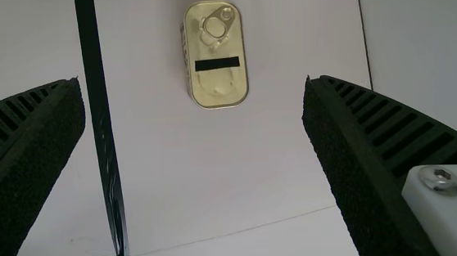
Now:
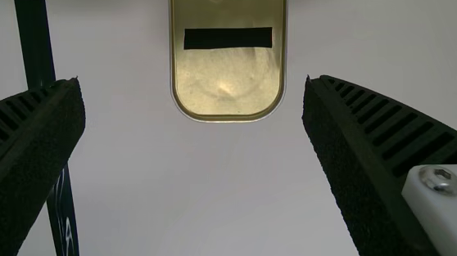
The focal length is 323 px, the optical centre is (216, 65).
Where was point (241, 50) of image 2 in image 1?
[224, 69]
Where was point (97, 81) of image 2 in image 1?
[135, 102]
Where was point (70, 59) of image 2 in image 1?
[118, 90]
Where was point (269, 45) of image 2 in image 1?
[238, 65]
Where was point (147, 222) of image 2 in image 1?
[172, 196]
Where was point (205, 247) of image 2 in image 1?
[212, 210]
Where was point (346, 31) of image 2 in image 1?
[277, 59]
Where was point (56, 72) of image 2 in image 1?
[109, 99]
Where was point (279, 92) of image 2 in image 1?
[247, 89]
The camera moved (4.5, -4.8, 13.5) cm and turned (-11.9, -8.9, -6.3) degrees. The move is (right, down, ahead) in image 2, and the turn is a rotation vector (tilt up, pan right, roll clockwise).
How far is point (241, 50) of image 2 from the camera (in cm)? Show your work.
In image 1: (224, 69)
Lens distortion: small
Without the rotation = (224, 69) rotated by (11.9, 8.9, 6.3) degrees = (279, 4)
Parallax in y = 4 - 50 = -46 px
Pixels from centre = 4 - 65 = -61 px
Depth = (focal length * move down - pixels from centre * move ahead) / parallax = (323 * (-4.8) - (-61) * 13.5) / (-46) = (-1550.4 - (-823.5)) / (-46) = -726.9 / (-46) = 15.8 cm
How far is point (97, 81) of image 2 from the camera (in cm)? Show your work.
In image 1: (135, 102)
Lens distortion: small
Without the rotation = (135, 102) rotated by (11.9, 8.9, 6.3) degrees = (187, 28)
Parallax in x = 187 - 97 = 90 px
Pixels from centre = 187 - 216 = -29 px
Depth = (focal length * move right - pixels from centre * move ahead) / parallax = (323 * 4.5 - (-29) * 13.5) / 90 = (1453.5 - (-391.5)) / 90 = 1845 / 90 = 20.5 cm
